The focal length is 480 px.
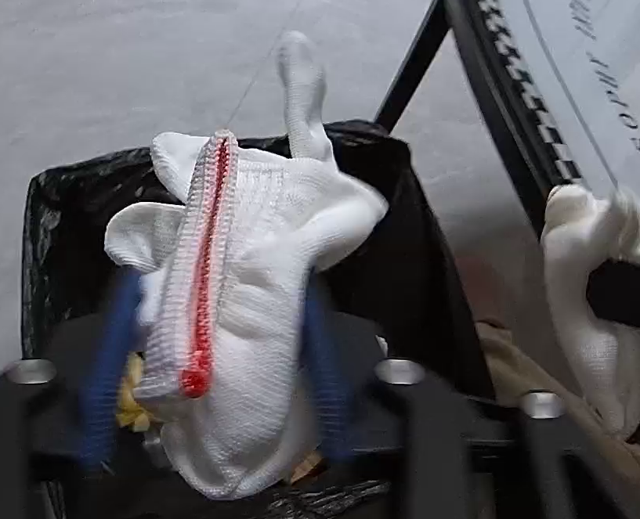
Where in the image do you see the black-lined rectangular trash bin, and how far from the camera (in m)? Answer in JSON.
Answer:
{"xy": [52, 270], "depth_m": 0.366}

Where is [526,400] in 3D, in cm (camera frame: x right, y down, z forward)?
(3.7, 2.6, 7.7)

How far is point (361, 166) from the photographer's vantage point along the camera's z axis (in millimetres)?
457

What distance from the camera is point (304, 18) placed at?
35.53 inches

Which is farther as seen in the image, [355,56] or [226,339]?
[355,56]

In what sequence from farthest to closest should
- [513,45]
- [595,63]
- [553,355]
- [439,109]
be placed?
[439,109]
[553,355]
[595,63]
[513,45]

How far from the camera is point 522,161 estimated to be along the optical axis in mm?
254

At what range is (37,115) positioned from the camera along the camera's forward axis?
2.035 feet

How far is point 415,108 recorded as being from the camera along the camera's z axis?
2.843 ft

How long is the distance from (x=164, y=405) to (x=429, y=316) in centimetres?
34.4

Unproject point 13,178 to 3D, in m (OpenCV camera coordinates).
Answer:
(-0.422, -0.102, 0.568)

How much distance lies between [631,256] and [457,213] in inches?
25.66

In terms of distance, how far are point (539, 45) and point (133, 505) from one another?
1.540ft

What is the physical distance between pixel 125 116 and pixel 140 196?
362mm

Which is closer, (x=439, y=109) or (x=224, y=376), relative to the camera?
(x=224, y=376)

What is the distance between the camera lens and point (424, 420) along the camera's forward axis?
0.236ft

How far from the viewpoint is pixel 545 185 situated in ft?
0.801

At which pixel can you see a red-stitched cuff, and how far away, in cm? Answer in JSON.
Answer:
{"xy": [204, 272], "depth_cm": 10.5}

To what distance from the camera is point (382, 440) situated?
0.072m
